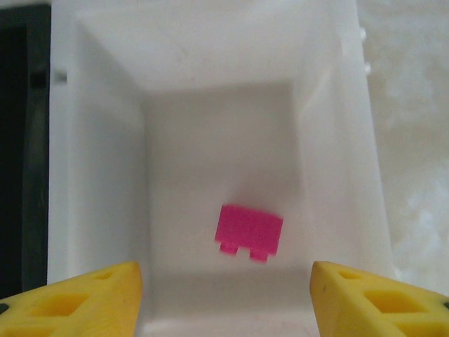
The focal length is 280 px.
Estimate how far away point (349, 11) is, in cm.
10.1
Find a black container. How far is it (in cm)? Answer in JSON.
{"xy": [24, 24], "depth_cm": 11.3}
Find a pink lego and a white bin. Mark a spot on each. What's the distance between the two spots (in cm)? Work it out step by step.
Pink lego: at (253, 229), depth ≈ 13.9 cm
White bin: at (193, 107), depth ≈ 18.1 cm
Gap across the image ≈ 7.9 cm
Depth gap = 18.1 - 13.9 = 4.2 cm
Distance = √(gap across the image² + depth gap²) = √(7.9² + 4.2²) = 8.9 cm
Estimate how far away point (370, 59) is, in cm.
17.7
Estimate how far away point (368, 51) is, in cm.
17.8
